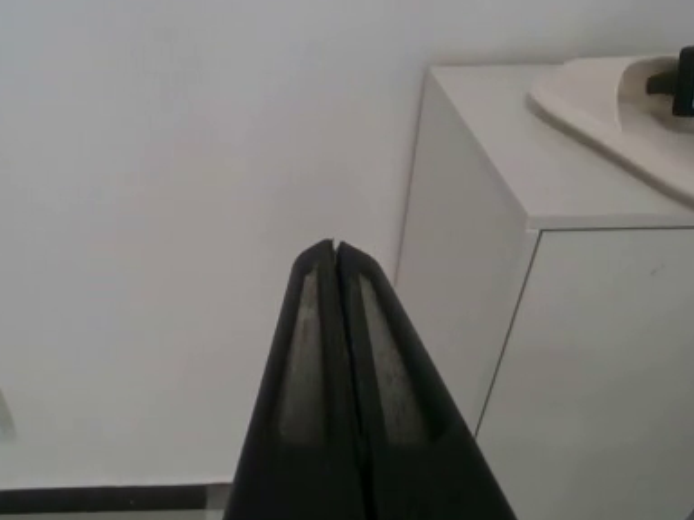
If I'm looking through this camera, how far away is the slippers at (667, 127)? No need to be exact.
Maybe 39 cm.
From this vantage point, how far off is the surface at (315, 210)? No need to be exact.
59 cm.
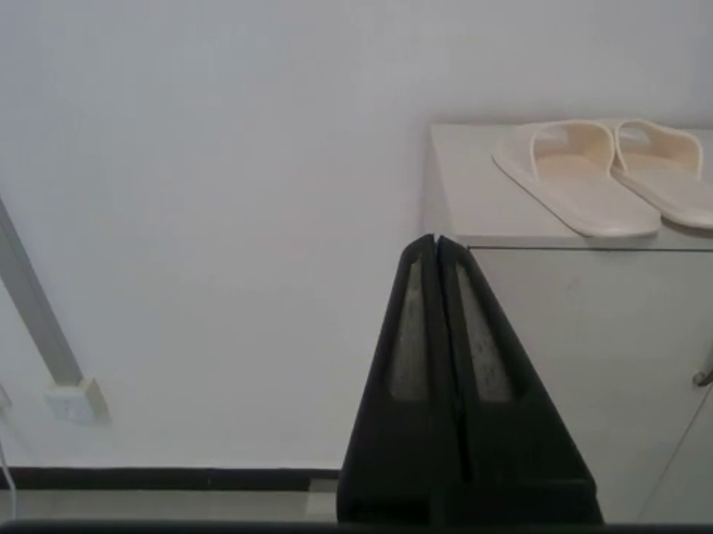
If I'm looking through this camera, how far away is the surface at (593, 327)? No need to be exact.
Maybe 34 cm.
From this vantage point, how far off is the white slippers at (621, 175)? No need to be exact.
35 cm.
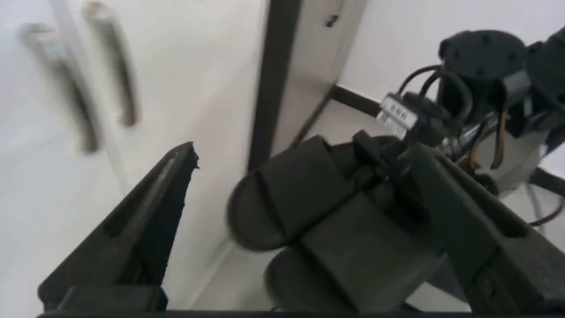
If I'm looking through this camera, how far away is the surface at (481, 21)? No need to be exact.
Maybe 104 cm.
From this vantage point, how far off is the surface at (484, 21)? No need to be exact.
104 cm.
